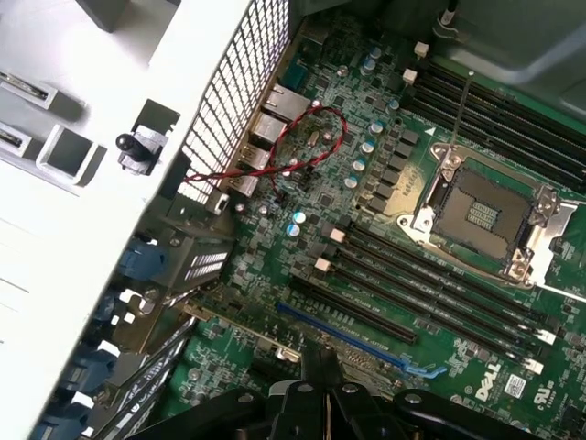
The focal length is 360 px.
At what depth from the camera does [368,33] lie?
0.253 m

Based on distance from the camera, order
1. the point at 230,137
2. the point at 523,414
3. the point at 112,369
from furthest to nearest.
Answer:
the point at 523,414 > the point at 230,137 > the point at 112,369

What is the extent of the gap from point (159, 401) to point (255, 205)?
144mm

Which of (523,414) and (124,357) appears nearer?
(124,357)

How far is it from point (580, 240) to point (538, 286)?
0.044m

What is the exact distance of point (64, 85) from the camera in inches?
10.34

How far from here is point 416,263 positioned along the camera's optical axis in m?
0.242

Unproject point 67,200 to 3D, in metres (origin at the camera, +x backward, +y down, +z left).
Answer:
(-0.265, -0.018, 0.167)

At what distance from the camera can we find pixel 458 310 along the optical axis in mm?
239

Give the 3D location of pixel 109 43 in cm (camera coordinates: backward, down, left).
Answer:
(-26.5, -13.4, 13.6)

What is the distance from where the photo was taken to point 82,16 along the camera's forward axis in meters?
0.265

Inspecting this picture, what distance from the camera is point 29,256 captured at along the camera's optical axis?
0.263 meters

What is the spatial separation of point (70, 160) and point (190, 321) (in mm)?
130

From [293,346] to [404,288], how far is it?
103mm

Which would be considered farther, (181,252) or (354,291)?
(354,291)

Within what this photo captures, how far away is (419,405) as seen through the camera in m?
0.096

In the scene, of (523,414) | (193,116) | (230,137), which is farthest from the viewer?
(523,414)

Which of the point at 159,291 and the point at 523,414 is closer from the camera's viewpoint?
the point at 159,291

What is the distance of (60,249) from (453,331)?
0.231 meters

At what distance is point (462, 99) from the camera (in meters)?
0.248

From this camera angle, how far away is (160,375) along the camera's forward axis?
20.4 cm

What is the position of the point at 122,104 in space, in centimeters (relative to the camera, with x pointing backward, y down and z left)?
(-26.4, -8.9, 12.5)

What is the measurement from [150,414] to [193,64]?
221 mm
